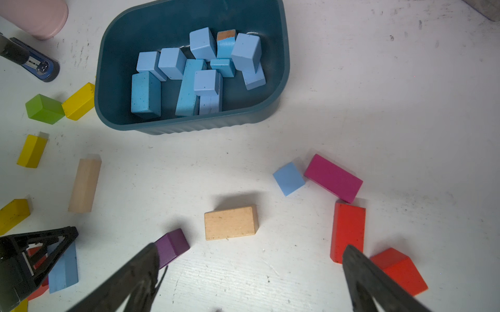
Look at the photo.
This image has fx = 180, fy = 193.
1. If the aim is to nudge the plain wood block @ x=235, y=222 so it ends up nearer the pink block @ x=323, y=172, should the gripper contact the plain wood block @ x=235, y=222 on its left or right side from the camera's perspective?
left
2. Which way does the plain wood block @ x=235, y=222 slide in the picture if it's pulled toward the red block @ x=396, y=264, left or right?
right
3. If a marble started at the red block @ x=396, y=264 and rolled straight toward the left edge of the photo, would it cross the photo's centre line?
yes
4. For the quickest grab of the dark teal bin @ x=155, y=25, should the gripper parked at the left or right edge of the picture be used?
left
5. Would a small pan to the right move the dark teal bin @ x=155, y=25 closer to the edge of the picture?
yes
